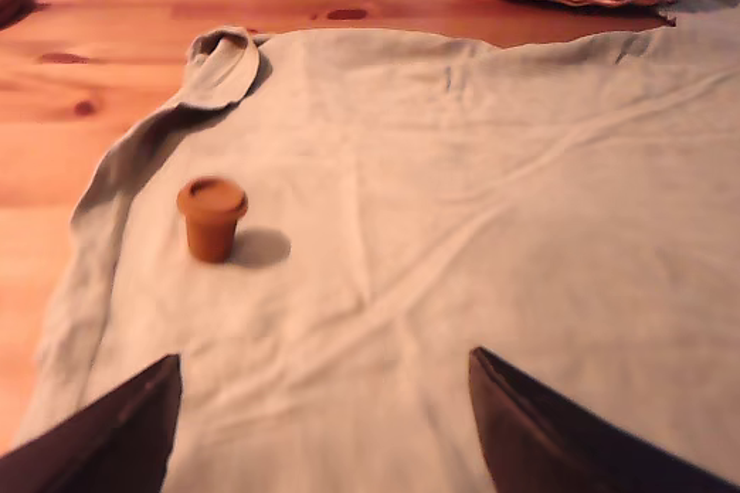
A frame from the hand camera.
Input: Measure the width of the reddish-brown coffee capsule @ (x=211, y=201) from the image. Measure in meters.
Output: Roughly 0.026 m.
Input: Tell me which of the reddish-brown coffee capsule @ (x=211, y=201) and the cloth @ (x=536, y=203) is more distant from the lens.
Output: The cloth.
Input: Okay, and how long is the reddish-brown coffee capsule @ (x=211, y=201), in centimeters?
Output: Roughly 3.7 cm.
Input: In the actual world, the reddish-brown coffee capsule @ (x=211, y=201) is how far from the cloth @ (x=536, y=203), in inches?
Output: Roughly 6.5 in.
